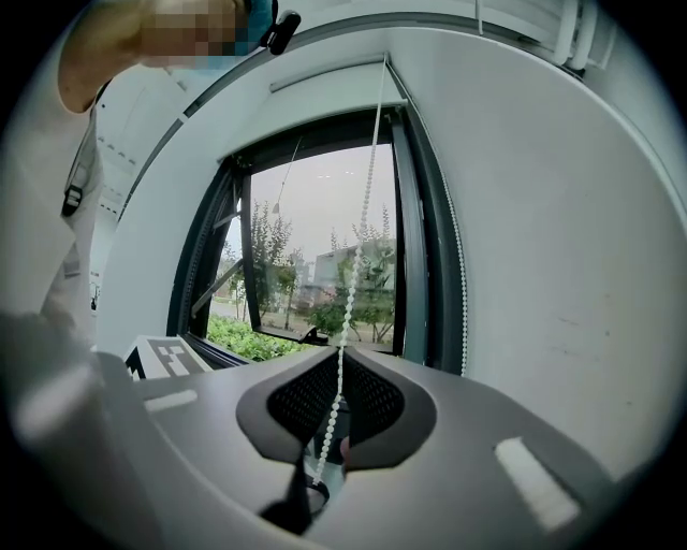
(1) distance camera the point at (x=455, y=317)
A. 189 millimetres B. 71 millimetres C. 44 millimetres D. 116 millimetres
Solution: A
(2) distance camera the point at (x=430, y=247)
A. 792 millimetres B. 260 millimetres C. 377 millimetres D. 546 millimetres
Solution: B
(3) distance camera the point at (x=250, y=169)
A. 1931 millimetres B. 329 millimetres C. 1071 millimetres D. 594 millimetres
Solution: D
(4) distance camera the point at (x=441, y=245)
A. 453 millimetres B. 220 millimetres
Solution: B
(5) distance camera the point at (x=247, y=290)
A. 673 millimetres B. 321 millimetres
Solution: A
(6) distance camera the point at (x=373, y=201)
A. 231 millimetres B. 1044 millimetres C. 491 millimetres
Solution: C
